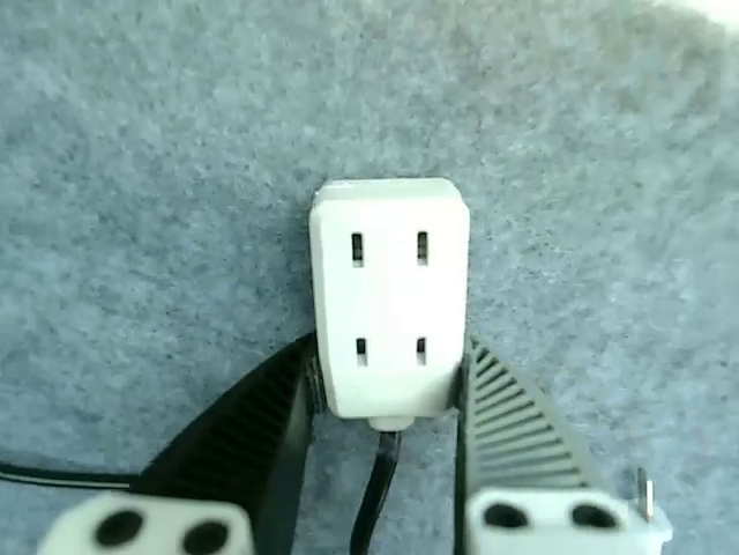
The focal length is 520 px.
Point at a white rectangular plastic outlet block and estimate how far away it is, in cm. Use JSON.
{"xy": [388, 237], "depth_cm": 10.7}
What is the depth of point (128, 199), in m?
0.131
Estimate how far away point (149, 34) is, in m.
0.118
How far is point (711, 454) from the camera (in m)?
0.153
